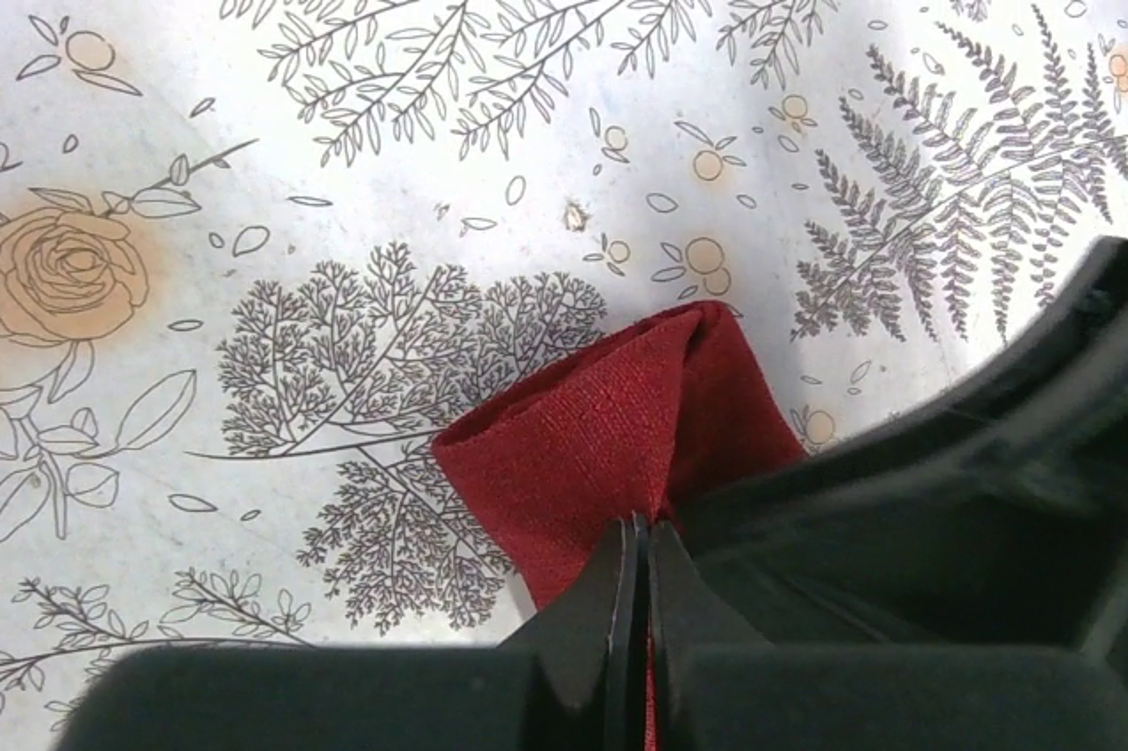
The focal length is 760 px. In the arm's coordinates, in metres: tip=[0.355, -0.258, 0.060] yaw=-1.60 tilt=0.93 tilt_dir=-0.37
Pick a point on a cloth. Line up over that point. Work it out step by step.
Cloth: pixel (643, 424)
Going straight down, the gripper lands at: (568, 504)
Error right in the image ~ 0.002 m
Error up in the image ~ 0.020 m
Image right, in the arm's axes = (cos(yaw), sin(yaw)) = (cos(-1.60), sin(-1.60)) = (-0.029, -1.000)
Image up, in the arm's axes = (-sin(yaw), cos(yaw)) = (1.000, -0.029)
Move = error right * image right + error up * image up = 0.002 * (-0.029, -1.000) + 0.020 * (1.000, -0.029) = (0.020, -0.003) m
Goal = tip + move = (0.355, -0.258) + (0.020, -0.003) = (0.375, -0.261) m
Distance to move = sqrt(0.020**2 + (-0.003)**2) = 0.02022 m
Lined up already (within 0.02 m)? 0.02022 >= 0.02, so no
